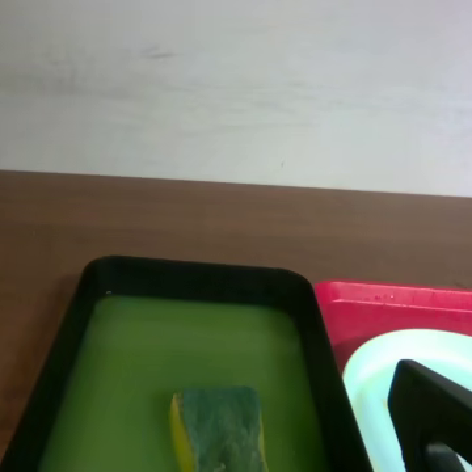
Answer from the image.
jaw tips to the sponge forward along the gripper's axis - 0.107m
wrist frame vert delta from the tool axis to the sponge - down: 0.131m
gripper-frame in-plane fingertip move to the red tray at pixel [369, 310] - right: 0.166m, then down: 0.156m
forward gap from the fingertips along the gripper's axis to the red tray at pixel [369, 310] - 0.245m
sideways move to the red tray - right: 0.166m
